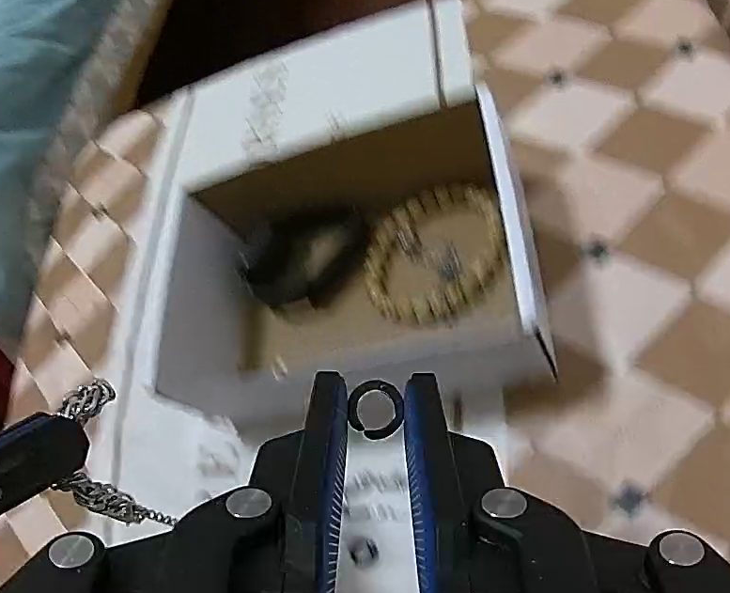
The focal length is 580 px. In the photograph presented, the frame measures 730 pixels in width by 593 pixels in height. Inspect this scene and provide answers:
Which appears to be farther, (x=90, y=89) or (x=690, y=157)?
(x=90, y=89)

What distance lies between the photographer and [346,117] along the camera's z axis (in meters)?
0.381

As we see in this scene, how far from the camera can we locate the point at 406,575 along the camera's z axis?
0.805 ft

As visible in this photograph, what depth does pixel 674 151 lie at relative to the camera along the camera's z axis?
267 mm

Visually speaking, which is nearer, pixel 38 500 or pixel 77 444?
pixel 77 444

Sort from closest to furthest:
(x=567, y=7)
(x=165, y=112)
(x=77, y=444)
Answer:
(x=77, y=444) → (x=567, y=7) → (x=165, y=112)

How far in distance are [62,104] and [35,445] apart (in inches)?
22.69

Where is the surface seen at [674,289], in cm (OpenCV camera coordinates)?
(14.3, -0.1, 24.3)

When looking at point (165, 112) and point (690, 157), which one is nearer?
point (690, 157)

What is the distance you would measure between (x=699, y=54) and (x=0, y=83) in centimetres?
64.0

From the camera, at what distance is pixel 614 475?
22.5 centimetres

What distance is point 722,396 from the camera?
21.5 centimetres

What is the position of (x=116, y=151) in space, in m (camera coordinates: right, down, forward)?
(-0.234, -0.132, 0.497)

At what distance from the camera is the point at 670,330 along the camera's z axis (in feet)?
0.779

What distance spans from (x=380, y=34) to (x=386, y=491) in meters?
0.321

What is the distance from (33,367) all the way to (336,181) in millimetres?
311

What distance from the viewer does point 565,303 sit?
26.6 centimetres

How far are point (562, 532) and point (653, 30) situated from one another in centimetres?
33.8

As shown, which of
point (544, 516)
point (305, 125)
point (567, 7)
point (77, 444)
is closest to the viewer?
point (544, 516)

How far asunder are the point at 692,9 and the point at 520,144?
154 mm

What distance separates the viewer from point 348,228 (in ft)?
1.067

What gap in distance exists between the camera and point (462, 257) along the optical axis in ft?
0.978

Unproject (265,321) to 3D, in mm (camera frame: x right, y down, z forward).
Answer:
(-58, 15, 337)
